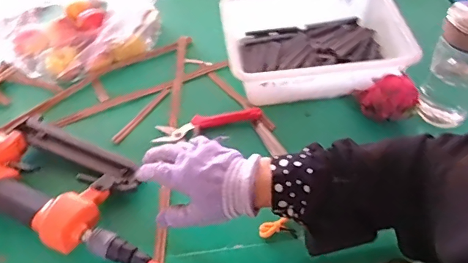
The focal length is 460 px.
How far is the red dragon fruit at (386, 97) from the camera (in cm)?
63.5
